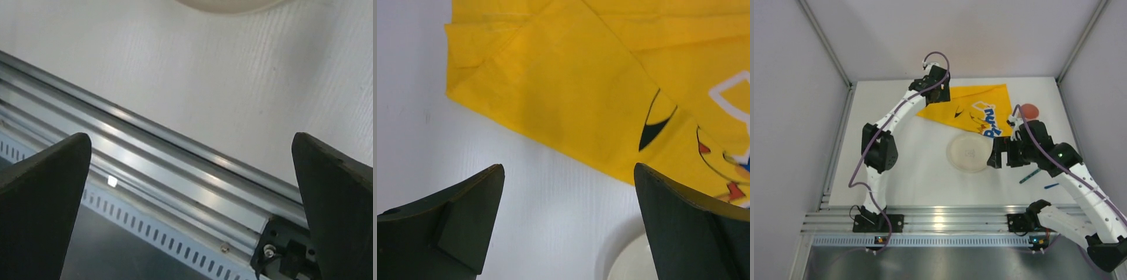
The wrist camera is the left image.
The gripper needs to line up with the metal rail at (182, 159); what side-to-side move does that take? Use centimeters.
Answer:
Left 1.5 cm
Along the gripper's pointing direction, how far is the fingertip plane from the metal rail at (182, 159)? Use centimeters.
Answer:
10.9 cm
